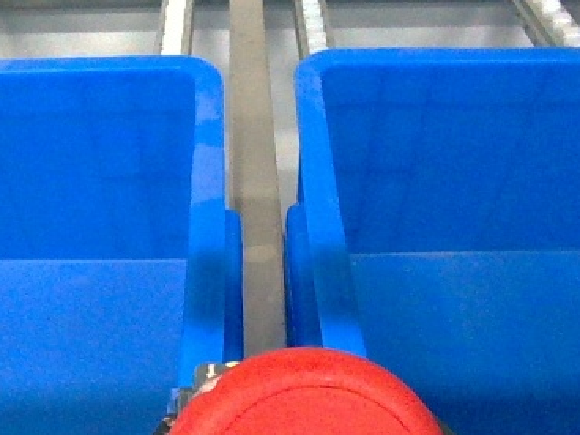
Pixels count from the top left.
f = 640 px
the spot at pixel [500, 14] depth value - 100 centimeters
the spot at pixel [115, 304] z-depth - 43 centimeters
the spot at pixel [495, 353] camera depth - 42 centimeters
